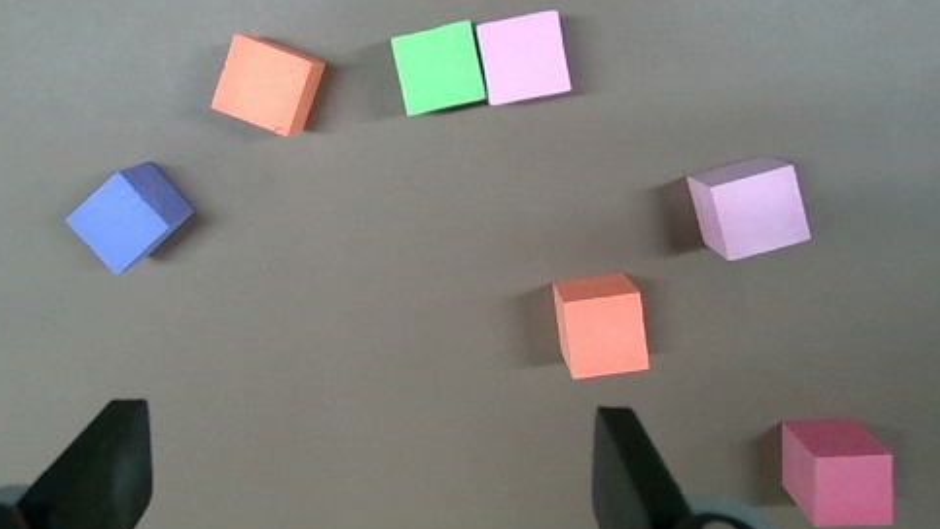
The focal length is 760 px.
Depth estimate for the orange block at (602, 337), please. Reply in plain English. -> I'd estimate 58 cm.
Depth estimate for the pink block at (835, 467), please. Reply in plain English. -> I'd estimate 58 cm.
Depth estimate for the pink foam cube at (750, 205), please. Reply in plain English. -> I'd estimate 56 cm.
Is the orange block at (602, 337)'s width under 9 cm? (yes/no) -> yes
